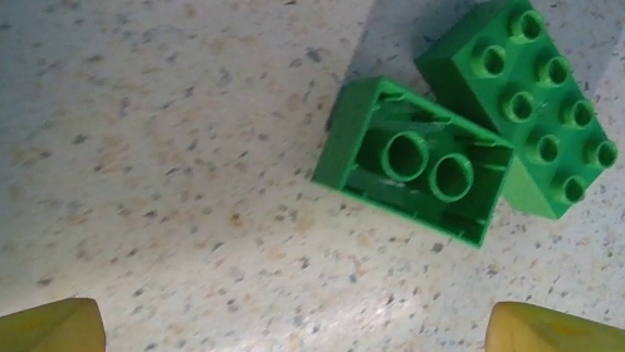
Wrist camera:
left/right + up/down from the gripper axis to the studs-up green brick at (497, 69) right 6 cm; up 3 cm
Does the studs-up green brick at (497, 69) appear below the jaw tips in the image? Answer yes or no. no
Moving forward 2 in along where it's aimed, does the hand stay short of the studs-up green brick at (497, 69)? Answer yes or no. yes
